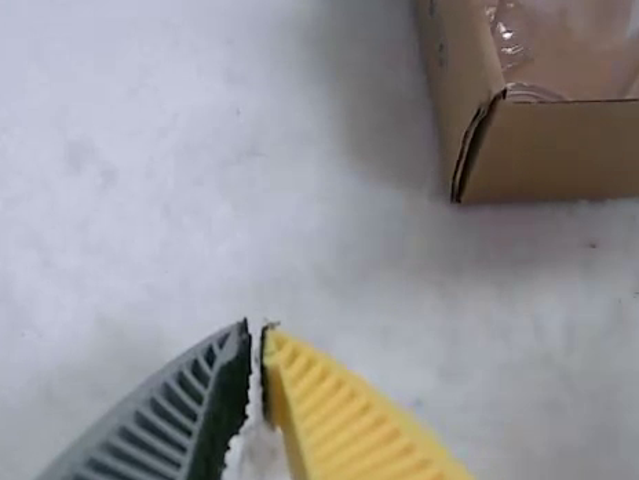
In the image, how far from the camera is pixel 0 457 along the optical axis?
16.1cm

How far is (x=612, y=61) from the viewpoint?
0.747 feet

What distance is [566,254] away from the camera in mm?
195

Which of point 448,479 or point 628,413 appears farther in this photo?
point 628,413

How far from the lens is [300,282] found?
18.8 centimetres

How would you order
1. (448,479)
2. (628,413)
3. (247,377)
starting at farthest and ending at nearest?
1. (628,413)
2. (247,377)
3. (448,479)

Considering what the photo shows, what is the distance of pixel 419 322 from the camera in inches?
7.20

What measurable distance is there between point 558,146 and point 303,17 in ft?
0.395

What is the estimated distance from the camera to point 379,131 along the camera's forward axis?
218 mm

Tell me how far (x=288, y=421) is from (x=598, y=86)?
0.173m

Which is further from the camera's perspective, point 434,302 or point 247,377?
point 434,302

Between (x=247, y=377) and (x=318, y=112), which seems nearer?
(x=247, y=377)

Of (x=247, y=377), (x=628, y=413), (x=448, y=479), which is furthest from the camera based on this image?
(x=628, y=413)

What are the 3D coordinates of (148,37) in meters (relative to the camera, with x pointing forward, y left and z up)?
(0.240, 0.067, 0.079)

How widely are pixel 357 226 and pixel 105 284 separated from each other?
0.080 m

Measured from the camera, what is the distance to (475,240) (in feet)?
0.646

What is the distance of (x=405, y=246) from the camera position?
19.5cm

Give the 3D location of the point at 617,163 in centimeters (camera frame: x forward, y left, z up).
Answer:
(18.3, -8.5, 2.2)

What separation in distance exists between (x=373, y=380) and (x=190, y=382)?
7.5 cm

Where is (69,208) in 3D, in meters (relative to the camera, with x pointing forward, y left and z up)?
(0.200, 0.081, 0.010)

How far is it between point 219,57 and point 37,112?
0.227 ft

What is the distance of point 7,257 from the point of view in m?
0.190

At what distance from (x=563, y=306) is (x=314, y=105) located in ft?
0.351
